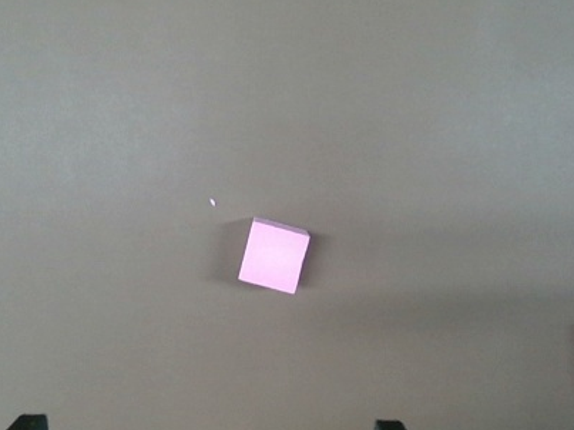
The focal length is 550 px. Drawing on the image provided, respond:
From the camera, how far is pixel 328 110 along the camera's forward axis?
61.5 cm

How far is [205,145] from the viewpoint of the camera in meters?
0.61

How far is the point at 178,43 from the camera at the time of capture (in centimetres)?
60.1

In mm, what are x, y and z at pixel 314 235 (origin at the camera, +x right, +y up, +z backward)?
(29, -24, -624)

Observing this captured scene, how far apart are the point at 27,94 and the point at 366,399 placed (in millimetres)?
517

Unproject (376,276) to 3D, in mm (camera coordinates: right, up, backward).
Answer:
(100, -71, -631)

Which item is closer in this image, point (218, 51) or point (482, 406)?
point (218, 51)

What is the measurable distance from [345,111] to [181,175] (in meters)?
0.19

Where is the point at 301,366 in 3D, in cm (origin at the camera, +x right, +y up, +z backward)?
(1.6, -17.6, -63.4)

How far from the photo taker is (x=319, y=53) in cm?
61.1

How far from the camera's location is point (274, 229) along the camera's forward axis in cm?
56.2

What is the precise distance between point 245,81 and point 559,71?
34.1cm

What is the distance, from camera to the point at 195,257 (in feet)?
2.03

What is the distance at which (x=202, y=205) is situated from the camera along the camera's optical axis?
24.20 inches

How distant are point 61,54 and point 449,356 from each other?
0.55 meters

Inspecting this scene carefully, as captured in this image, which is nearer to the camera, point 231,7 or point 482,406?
point 231,7

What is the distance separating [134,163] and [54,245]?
0.432ft

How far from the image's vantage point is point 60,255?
60.9 cm

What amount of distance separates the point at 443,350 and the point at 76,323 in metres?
0.42

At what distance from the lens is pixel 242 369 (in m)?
0.63
